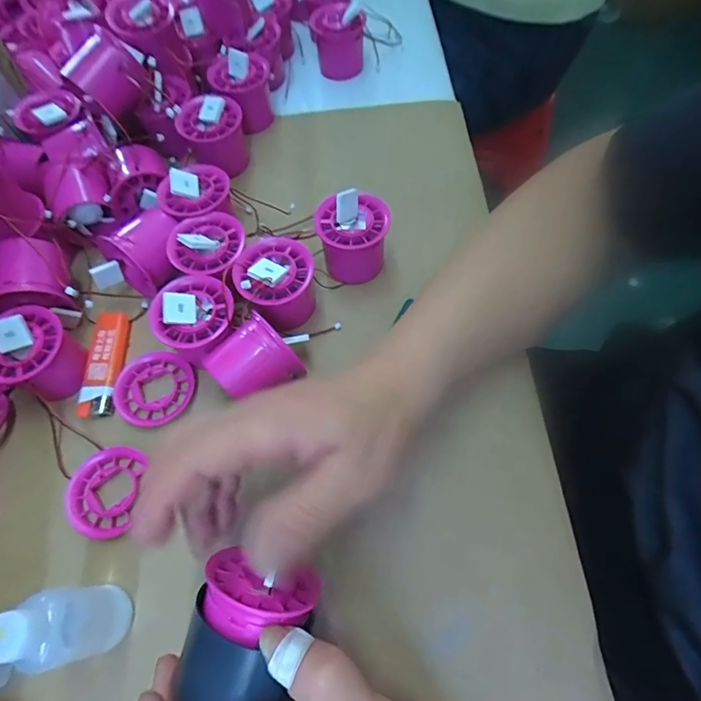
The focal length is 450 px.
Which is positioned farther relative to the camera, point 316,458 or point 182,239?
point 182,239

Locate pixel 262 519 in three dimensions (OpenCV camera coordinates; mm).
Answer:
(-36, 68, 183)

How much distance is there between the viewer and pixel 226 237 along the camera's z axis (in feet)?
1.108

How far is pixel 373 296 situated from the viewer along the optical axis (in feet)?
1.191

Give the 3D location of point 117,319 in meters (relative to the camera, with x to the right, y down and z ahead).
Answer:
(-0.179, -0.024, 0.348)

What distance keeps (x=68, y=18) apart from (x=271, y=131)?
0.199 metres

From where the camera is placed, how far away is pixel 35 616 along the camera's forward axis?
0.682 ft

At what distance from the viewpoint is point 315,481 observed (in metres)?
0.201

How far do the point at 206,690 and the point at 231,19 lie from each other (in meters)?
0.526

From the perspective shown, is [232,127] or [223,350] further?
[232,127]

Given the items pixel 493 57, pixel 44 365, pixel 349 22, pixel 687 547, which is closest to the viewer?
pixel 687 547

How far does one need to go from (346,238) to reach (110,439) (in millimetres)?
220

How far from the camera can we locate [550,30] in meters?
0.661

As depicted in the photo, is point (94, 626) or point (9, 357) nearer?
point (94, 626)

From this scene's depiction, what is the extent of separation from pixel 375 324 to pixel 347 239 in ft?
0.220

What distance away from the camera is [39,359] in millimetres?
299

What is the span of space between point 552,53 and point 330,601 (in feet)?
2.733

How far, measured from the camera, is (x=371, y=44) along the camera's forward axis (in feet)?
1.576

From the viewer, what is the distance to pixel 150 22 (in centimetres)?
39.2

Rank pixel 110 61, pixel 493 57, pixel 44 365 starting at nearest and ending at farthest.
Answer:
pixel 44 365 → pixel 110 61 → pixel 493 57

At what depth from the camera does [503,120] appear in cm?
82.4

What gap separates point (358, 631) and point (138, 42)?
48.2 centimetres

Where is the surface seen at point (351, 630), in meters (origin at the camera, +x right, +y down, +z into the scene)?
(0.001, 0.158, 0.256)
